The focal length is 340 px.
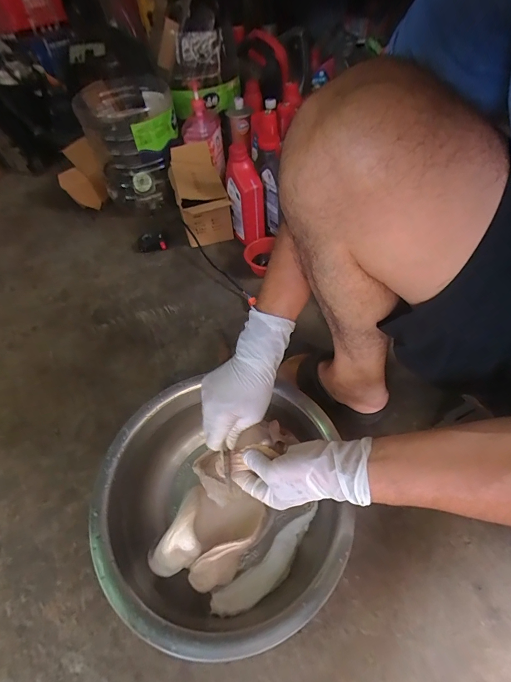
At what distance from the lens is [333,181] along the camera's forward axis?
0.724 feet

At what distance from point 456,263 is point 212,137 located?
0.96 meters

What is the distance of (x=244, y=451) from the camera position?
42.8cm

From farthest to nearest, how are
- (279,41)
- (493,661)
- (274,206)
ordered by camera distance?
(279,41) → (274,206) → (493,661)

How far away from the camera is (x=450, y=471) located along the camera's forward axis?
0.937 feet

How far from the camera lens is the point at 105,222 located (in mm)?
1061

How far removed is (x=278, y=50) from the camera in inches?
48.50

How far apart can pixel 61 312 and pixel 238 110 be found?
0.78 m

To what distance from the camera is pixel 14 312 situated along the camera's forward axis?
0.82 m

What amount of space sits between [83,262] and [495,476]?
100.3 cm

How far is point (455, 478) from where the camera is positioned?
0.28 metres

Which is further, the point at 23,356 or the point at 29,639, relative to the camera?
the point at 23,356

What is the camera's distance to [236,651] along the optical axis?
34.2 centimetres

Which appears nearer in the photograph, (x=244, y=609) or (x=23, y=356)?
(x=244, y=609)

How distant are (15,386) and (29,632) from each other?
42.7 centimetres

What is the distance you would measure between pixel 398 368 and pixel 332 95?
49.8 cm

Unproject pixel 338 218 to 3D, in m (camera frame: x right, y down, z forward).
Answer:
(0.060, -0.088, 0.243)

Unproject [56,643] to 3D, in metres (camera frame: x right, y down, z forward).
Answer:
(-0.258, 0.392, 0.437)

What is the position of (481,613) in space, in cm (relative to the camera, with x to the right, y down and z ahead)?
(28.4, 34.3, 42.4)

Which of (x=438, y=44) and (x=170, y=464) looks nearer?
(x=438, y=44)

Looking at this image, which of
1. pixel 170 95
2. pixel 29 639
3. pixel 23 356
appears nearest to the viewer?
pixel 29 639

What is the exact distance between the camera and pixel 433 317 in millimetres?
302

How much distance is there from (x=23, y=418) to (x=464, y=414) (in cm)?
76.9
